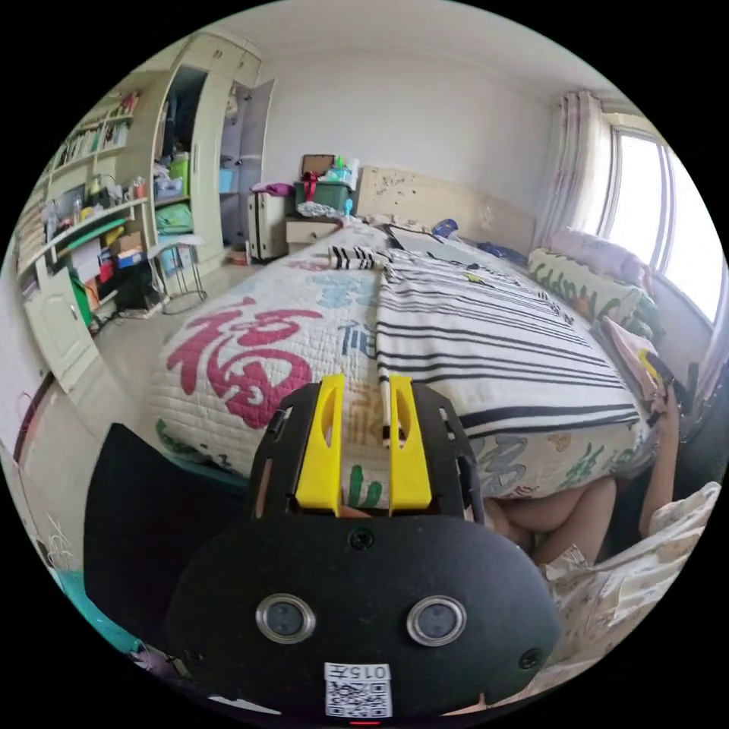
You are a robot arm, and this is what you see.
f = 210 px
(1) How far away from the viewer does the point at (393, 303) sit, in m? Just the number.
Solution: 0.474
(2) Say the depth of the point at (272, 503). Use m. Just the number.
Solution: 0.058
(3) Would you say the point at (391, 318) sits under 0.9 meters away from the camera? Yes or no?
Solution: Yes.
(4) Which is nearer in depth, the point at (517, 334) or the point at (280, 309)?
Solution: point at (280, 309)
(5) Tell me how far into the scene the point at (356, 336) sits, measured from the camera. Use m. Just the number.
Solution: 0.367
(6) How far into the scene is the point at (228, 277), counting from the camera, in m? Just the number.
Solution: 1.858
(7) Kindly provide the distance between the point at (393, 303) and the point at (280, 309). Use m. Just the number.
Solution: 0.247
